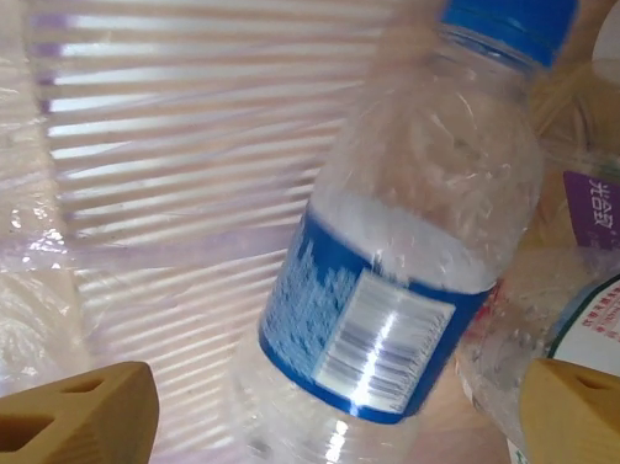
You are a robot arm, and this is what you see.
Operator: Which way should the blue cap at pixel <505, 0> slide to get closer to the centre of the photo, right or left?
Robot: left
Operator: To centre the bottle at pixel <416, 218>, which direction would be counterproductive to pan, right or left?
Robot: left
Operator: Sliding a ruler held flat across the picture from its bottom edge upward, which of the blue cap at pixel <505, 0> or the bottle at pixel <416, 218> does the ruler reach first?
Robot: the bottle
